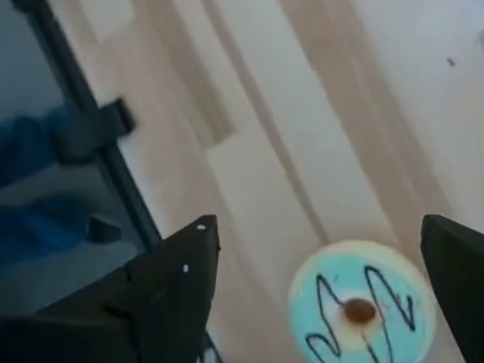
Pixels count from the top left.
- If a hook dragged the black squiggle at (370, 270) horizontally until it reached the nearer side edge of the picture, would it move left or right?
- Right
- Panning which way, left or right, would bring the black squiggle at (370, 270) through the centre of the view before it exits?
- Right
